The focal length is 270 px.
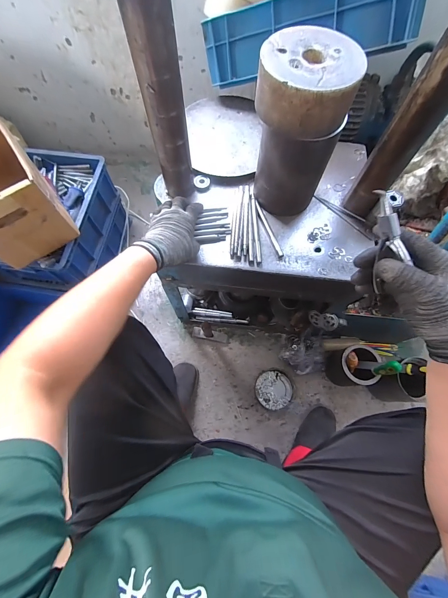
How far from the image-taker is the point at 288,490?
1.137 ft

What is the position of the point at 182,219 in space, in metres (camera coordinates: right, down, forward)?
(-0.077, -0.148, 0.501)

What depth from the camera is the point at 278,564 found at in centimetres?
25.1

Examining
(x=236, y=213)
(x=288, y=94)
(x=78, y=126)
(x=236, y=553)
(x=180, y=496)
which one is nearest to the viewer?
(x=236, y=553)

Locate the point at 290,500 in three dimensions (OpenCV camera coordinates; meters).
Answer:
(0.082, 0.247, 0.331)

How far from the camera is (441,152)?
2.083ft

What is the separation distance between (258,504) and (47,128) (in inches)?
57.90

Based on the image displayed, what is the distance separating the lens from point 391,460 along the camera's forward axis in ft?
1.268

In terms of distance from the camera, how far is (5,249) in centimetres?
64.1

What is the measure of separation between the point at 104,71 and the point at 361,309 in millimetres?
1150

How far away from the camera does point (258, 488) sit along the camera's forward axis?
0.337m

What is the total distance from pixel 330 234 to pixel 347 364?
0.395 meters

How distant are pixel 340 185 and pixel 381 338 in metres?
0.566

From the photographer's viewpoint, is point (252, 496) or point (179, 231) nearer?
point (252, 496)

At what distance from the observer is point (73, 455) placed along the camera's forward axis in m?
0.432

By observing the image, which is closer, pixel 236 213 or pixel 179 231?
pixel 179 231

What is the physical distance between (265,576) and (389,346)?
847 mm

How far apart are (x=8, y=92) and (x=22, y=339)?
1223 millimetres

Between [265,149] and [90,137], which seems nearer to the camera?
[265,149]

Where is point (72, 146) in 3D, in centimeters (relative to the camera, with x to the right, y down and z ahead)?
(-67.4, -68.0, 119.9)

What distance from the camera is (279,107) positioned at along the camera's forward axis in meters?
0.386

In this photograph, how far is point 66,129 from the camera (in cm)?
114.1

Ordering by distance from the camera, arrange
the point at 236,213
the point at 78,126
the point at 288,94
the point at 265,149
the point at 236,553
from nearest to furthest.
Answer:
1. the point at 236,553
2. the point at 288,94
3. the point at 265,149
4. the point at 236,213
5. the point at 78,126
